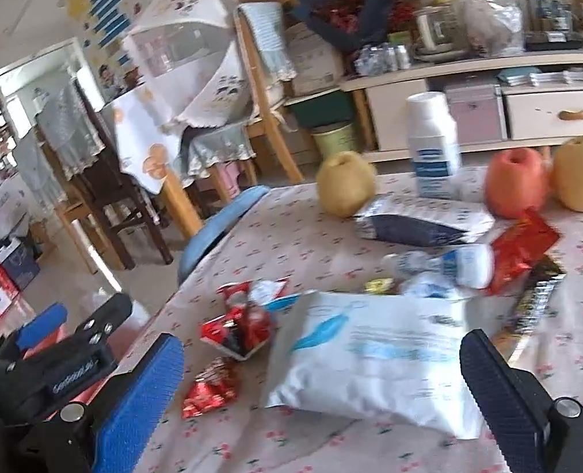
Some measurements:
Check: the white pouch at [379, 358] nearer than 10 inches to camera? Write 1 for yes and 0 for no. 1
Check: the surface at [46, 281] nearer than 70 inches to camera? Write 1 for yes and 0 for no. 0
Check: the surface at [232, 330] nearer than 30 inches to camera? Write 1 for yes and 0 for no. 1
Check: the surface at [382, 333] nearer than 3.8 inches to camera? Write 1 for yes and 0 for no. 0
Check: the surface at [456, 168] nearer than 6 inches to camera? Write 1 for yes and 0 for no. 0
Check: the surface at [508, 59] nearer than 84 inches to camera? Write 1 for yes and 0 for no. 1
